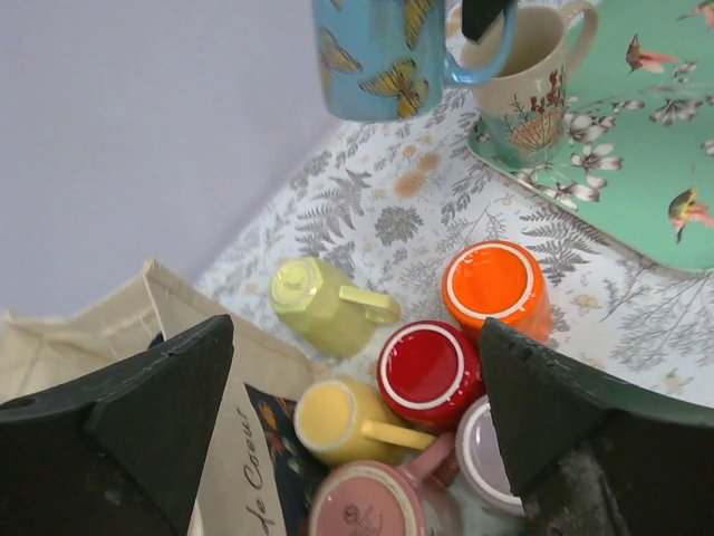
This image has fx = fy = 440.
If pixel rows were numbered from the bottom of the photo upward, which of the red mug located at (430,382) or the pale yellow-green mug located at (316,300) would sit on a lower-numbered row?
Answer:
the red mug
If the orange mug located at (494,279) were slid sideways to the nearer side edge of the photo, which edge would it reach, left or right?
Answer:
right
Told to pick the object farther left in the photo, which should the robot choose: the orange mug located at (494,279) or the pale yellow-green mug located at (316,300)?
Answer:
the pale yellow-green mug
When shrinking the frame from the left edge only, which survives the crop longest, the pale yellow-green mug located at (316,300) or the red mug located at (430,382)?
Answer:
the red mug
